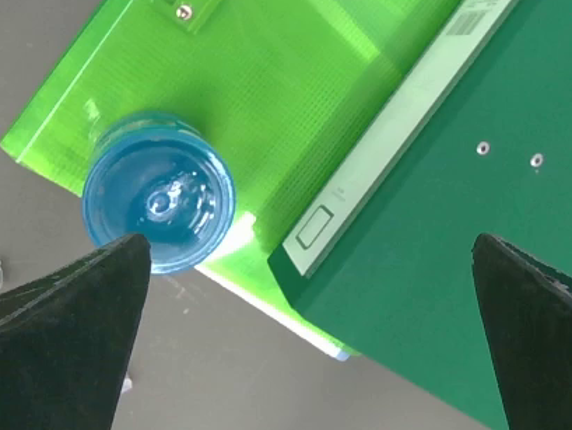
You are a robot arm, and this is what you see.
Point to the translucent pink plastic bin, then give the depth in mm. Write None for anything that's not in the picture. None
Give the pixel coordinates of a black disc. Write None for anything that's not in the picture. None
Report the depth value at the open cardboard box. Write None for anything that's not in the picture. None
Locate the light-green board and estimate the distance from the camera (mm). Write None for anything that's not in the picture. (295,14), 298 mm
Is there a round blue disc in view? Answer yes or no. yes
